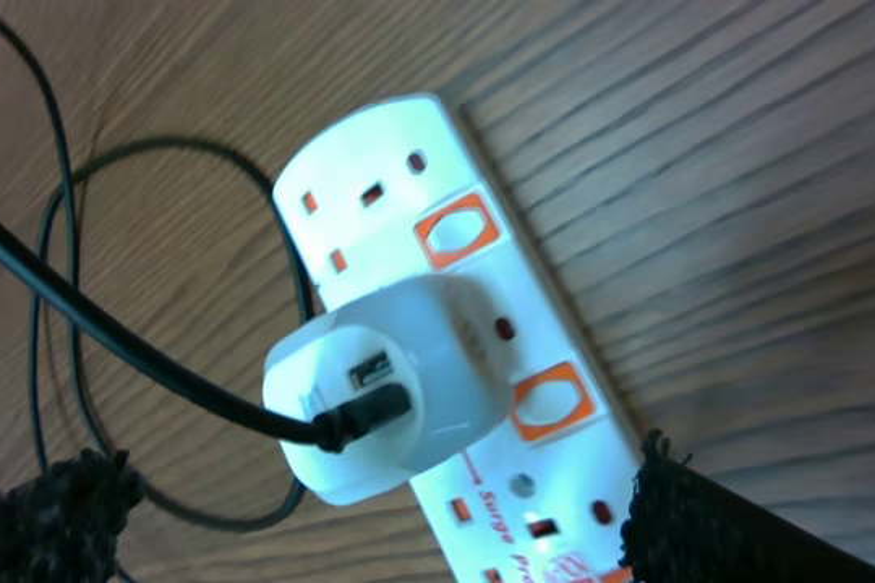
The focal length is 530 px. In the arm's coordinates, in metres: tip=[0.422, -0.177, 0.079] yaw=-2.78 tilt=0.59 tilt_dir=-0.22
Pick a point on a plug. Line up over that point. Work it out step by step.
Plug: at (383, 371)
Going straight down, the gripper lands at: (450, 426)
Gap right in the image ≈ -0.017 m
Gap up in the image ≈ 0.011 m
Image right, in the arm's axes = (cos(yaw), sin(yaw)) = (cos(-2.78), sin(-2.78)) = (-0.935, -0.354)
Image up, in the arm's axes = (-sin(yaw), cos(yaw)) = (0.354, -0.935)
Move = gap right * image right + gap up * image up = -0.017 * (-0.935, -0.354) + 0.011 * (0.354, -0.935) = (0.020, -0.004) m
Goal = tip + move = (0.422, -0.177) + (0.020, -0.004) = (0.442, -0.181) m
Length of the move = sqrt(0.020^2 + (-0.004)^2) = 0.02040 m
Lined up already (within 0.02 m)? 0.02040 >= 0.02, so no
